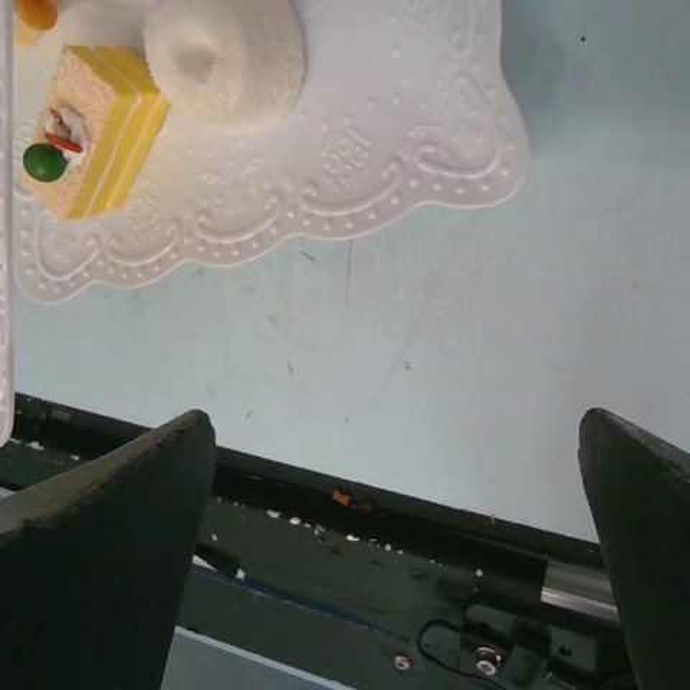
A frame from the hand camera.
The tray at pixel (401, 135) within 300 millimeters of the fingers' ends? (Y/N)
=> Y
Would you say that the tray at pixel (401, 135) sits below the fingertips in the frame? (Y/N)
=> N
